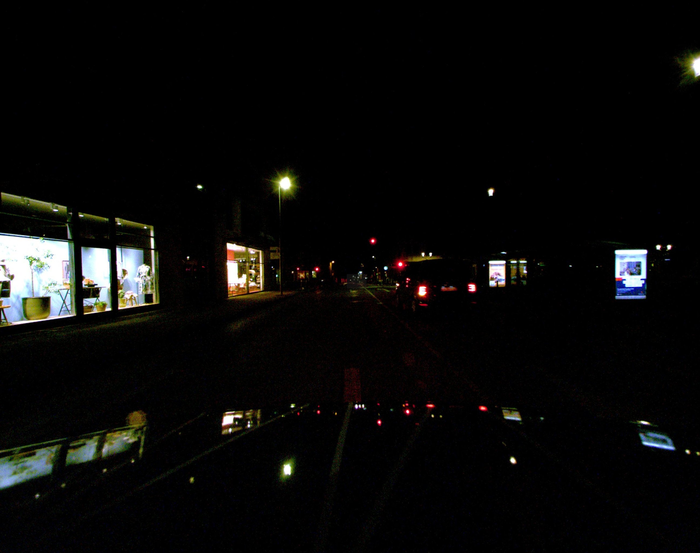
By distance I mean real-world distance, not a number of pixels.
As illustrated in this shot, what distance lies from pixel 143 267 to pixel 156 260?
1.36 metres

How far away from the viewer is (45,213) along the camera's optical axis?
758cm

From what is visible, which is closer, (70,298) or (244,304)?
(70,298)

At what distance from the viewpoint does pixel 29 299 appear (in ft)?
22.7

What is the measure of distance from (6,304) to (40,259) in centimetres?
138

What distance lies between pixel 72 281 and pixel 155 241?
11.0 ft

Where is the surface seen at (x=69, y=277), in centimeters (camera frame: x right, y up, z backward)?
(-820, 4, -713)

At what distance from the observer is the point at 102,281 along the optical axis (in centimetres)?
885

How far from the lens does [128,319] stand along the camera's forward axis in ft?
28.8

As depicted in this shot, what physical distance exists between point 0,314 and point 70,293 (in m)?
1.46

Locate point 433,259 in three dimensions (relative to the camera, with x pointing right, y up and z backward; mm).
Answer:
(12612, 3102, -37914)

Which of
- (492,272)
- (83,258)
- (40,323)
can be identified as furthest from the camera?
(492,272)

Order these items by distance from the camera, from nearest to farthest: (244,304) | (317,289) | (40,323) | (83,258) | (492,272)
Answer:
1. (40,323)
2. (83,258)
3. (244,304)
4. (492,272)
5. (317,289)

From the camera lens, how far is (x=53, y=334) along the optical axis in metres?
6.63

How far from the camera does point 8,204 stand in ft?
21.7

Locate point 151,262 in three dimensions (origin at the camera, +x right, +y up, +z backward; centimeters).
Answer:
(-909, 75, -1118)

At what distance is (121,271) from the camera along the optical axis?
9.57 meters

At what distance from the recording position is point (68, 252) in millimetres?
7196

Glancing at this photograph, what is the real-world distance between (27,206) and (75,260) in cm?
163

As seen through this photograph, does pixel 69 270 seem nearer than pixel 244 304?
Yes

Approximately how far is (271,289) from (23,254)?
16.4 m

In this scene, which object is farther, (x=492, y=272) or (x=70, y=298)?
(x=492, y=272)

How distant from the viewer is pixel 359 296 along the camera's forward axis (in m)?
17.8
